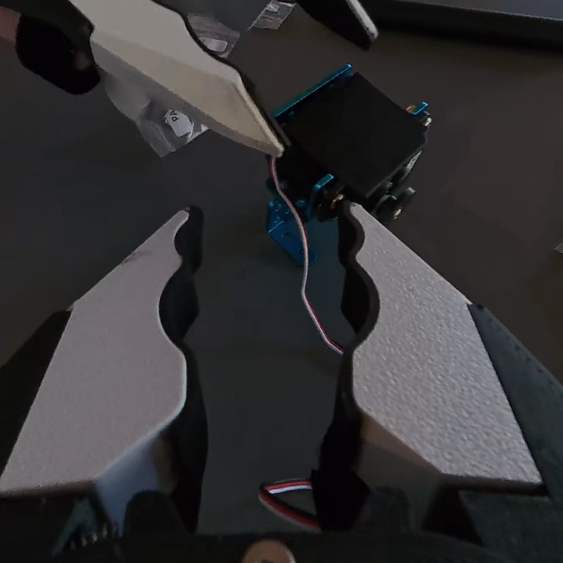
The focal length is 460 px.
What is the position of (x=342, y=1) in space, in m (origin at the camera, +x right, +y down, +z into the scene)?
(0.021, -0.096, 0.152)

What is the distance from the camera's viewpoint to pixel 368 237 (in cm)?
11.4

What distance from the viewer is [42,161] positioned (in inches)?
9.42

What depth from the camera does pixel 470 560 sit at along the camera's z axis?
5.4cm

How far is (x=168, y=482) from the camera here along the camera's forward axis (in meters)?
0.08

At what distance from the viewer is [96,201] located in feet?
0.73

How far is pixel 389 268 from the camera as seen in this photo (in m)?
0.10

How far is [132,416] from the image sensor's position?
73mm

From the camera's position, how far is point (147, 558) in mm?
54

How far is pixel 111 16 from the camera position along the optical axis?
0.13 metres
